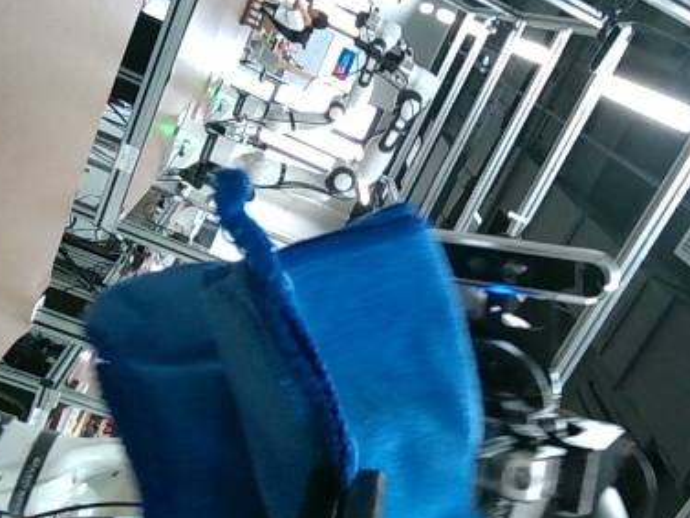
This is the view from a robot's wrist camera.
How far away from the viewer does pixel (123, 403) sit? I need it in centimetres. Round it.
18cm
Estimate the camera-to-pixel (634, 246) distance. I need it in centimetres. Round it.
144cm
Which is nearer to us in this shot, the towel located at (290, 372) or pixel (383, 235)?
The towel located at (290, 372)
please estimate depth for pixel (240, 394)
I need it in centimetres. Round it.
16cm
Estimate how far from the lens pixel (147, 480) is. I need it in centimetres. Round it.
17cm
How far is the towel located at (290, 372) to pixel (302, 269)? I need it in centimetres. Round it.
4cm
